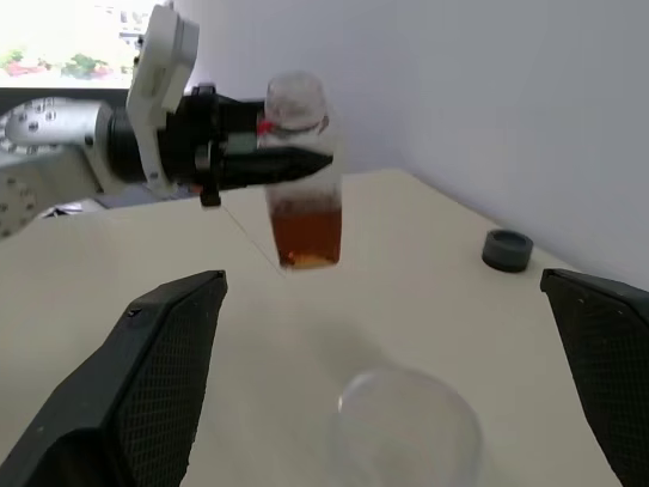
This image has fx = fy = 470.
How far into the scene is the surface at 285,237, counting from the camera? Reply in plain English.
Looks like 37.3 centimeters.

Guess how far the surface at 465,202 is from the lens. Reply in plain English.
That's 84.0 centimeters.

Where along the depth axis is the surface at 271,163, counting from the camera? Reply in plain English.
Roughly 31.3 centimeters.

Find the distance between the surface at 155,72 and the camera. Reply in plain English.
The surface at 155,72 sits about 26.9 centimeters away.

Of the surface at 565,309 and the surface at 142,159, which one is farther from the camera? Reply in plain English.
It would be the surface at 142,159.

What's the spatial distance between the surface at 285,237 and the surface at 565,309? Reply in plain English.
It's about 29.1 centimeters.

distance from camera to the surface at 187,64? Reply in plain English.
It's about 27.3 centimeters away.

